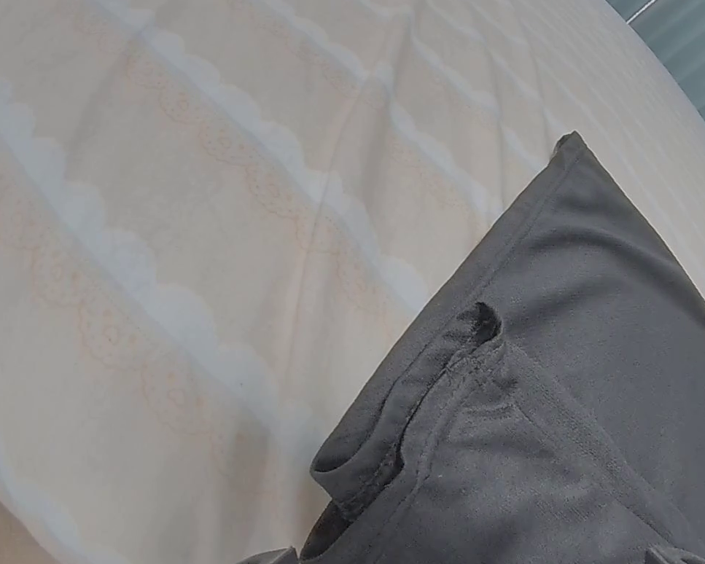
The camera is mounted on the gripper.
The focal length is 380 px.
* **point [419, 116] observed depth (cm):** 21.1
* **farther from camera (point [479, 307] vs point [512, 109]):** point [512, 109]
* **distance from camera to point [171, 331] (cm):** 12.0
